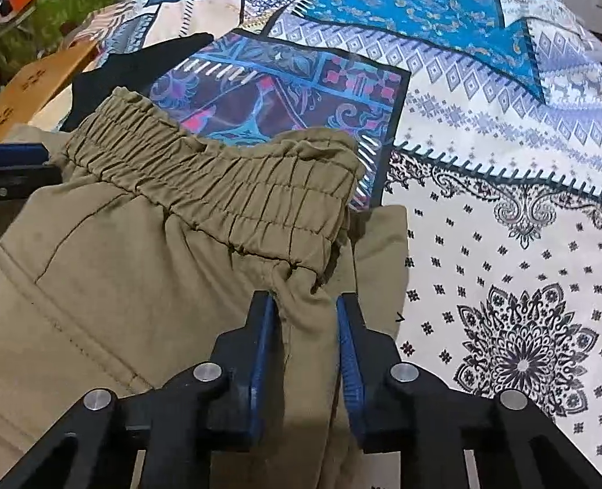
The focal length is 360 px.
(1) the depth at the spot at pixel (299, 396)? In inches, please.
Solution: ~4 inches
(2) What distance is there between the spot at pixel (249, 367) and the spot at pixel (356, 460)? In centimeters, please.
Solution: ~6 centimeters
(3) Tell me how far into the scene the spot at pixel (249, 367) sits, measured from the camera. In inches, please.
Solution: ~3 inches
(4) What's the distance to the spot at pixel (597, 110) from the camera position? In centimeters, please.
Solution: ~23 centimeters
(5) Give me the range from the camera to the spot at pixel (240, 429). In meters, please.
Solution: ~0.07 meters
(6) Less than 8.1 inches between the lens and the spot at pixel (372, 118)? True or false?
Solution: false
